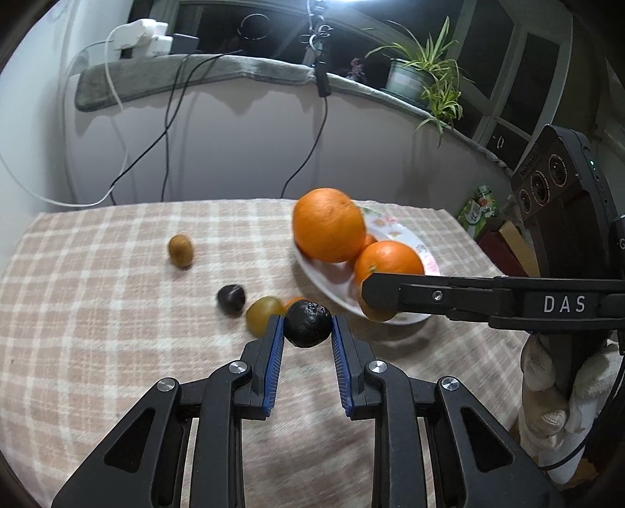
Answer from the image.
From this vantage point, how far off is the dark plum at (231, 299)?
A. 32.7 cm
B. 18.3 cm
B

The spot at (259, 279) from the dark plum at (231, 299), distance?
A. 4.9 cm
B. 3.3 cm
A

does the camera sit more than 28 cm from the wrinkled black fruit at (307, 323)
A. No
B. Yes
A

How far is the potted plant at (422, 74) to the small brown fruit at (180, 250)?
A. 63.2 cm
B. 23.0 cm
C. 104.8 cm
D. 38.1 cm
A

The potted plant at (422, 74) is how far from the camera?
A. 40.6 cm
B. 21.0 cm
A

